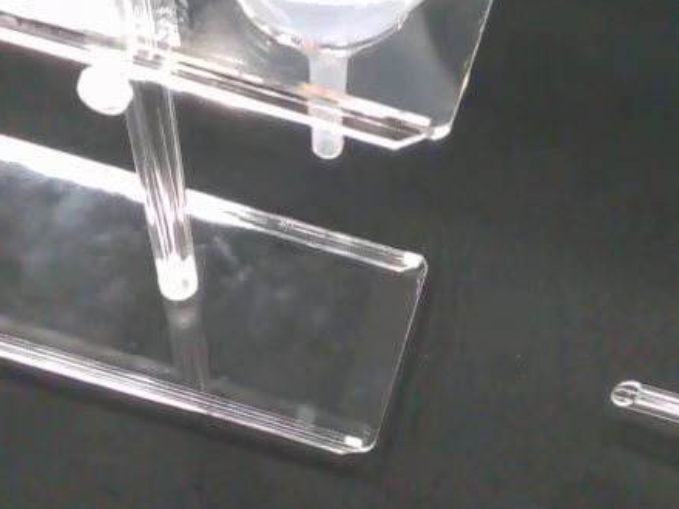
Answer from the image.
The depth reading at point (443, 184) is 451 mm.
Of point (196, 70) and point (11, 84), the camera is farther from point (11, 84).
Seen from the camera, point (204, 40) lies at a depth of 240 mm.
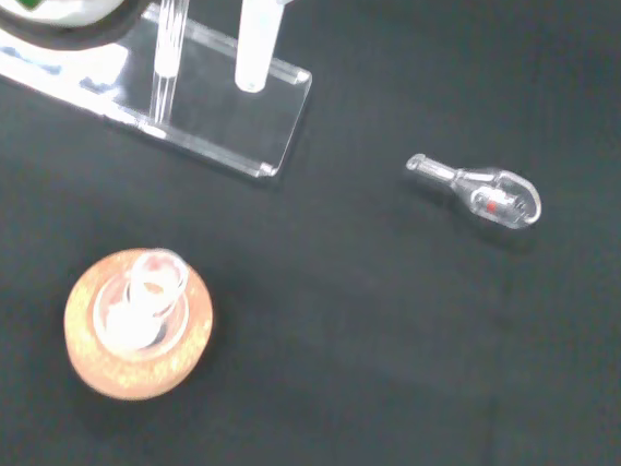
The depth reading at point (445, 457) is 421 mm.
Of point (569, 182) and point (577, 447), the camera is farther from point (569, 182).
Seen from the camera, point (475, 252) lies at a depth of 492 mm.
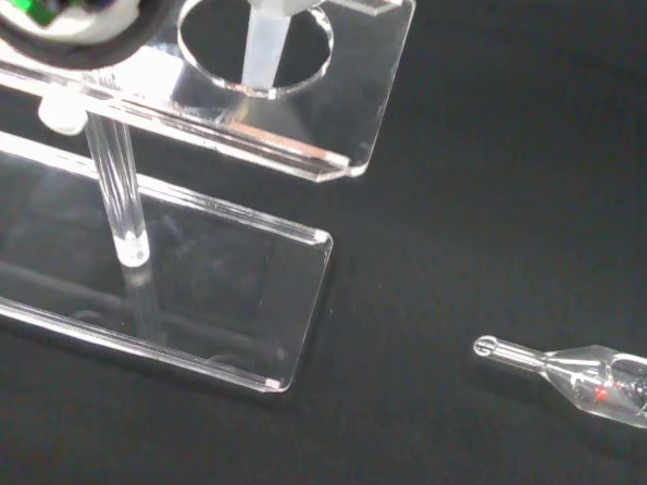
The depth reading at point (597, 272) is 402 mm.
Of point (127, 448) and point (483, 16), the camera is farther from point (483, 16).
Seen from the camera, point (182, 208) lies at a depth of 378 mm.
